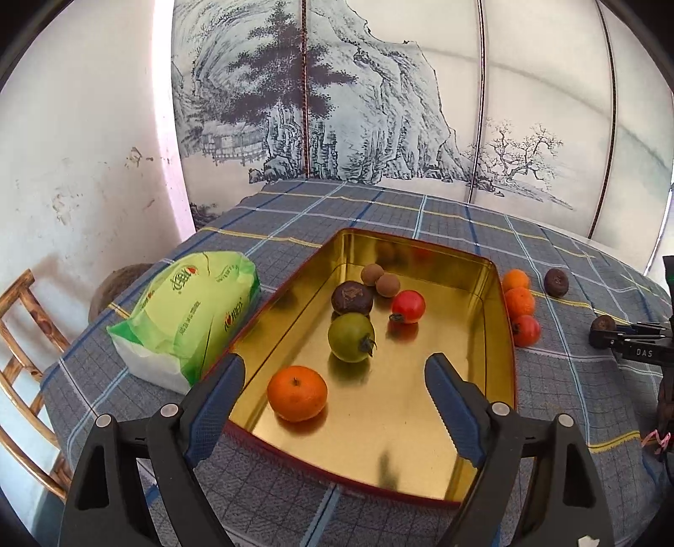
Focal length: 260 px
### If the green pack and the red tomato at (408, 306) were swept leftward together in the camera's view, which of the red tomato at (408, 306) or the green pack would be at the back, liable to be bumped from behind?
the red tomato

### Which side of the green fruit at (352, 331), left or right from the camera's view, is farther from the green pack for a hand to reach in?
right

